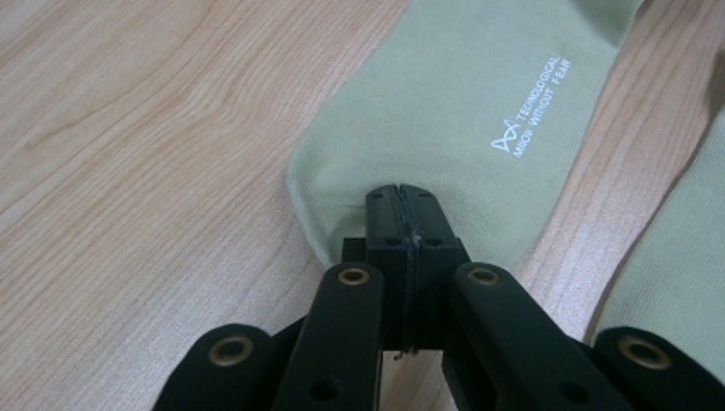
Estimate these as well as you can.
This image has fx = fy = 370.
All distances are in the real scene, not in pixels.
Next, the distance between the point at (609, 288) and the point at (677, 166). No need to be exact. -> Roughly 5 cm.
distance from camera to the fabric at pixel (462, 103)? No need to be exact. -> 12 cm, roughly.
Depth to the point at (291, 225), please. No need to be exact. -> It's roughly 11 cm from the lens.
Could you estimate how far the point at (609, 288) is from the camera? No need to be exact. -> It's roughly 11 cm from the lens.
